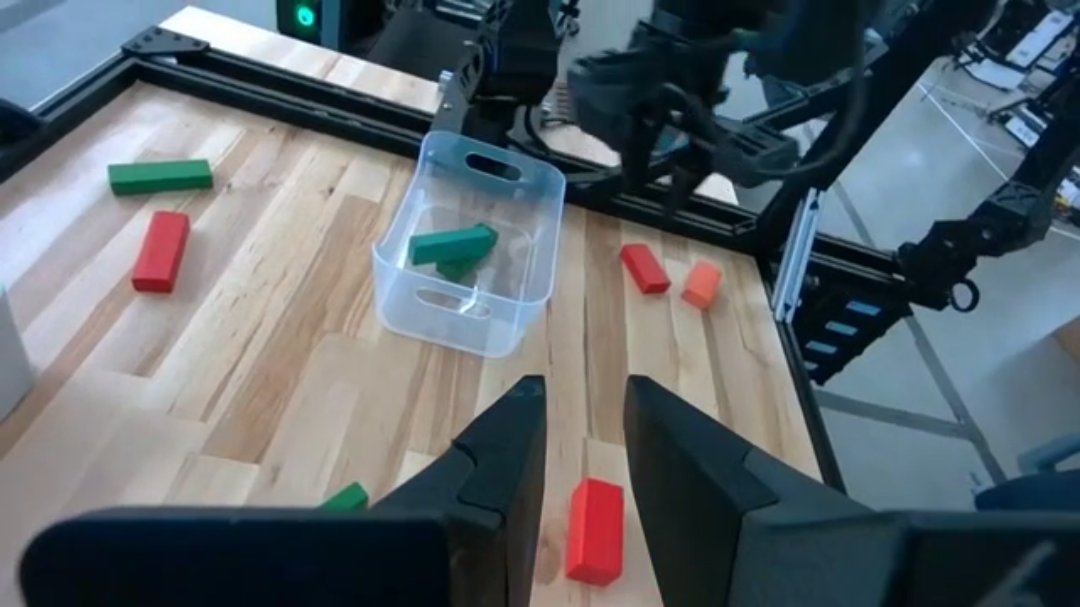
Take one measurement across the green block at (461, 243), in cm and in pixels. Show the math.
Real size ≈ 8.2 cm
Opposite edges: (411, 248), (497, 240)
Apparent size = sqrt((497 - 411)^2 + (248 - 240)^2) = 86 px
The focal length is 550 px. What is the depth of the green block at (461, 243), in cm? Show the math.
Depth = focal length * real size / apparent size = 550 * 8.2 / 86 = 52.4 cm
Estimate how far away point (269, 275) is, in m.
0.450
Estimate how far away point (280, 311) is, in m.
0.431
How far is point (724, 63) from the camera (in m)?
0.344
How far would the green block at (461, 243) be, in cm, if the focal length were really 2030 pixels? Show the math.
Depth = focal length * real size / apparent size = 2030 * 8.2 / 86 = 193.6 cm
